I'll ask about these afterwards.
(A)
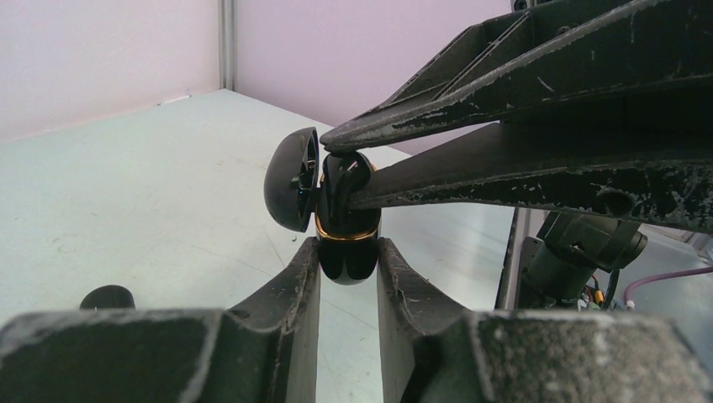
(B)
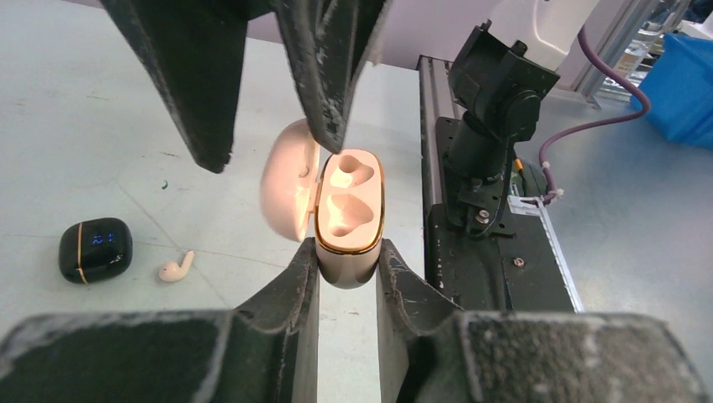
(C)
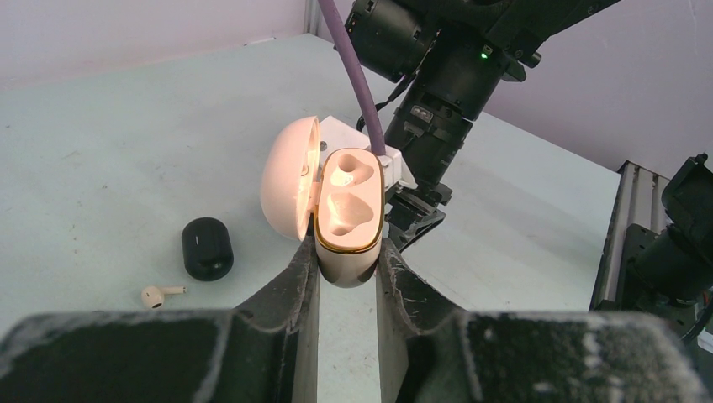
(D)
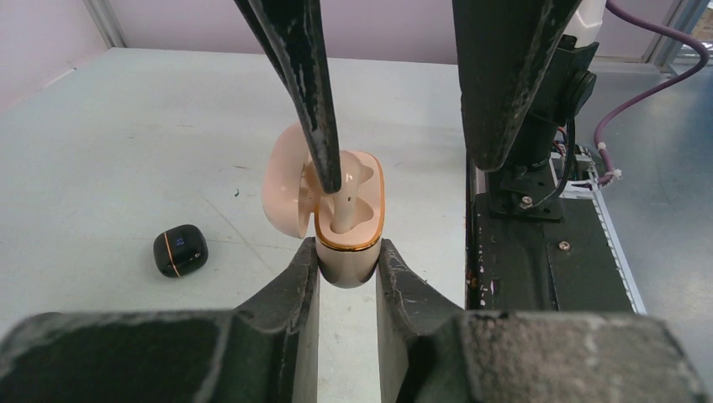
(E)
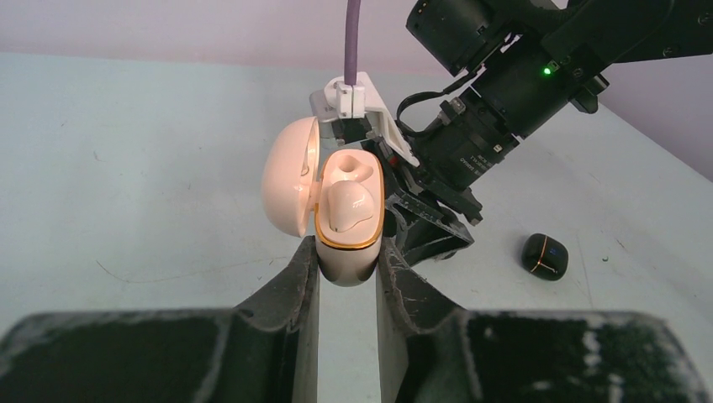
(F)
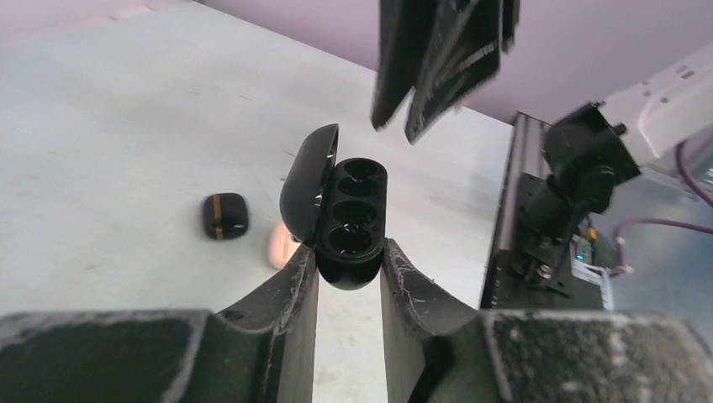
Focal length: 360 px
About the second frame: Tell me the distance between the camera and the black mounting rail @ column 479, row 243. around 0.346 m
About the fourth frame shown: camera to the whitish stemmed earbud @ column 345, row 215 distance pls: around 0.113 m
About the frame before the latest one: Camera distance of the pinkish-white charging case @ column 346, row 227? around 0.112 m
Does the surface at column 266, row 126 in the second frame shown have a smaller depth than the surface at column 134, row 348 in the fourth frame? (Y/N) N
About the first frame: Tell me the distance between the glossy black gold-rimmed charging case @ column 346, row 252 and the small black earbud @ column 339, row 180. around 0.024 m
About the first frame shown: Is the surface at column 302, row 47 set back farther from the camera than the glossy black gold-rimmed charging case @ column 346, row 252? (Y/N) Y
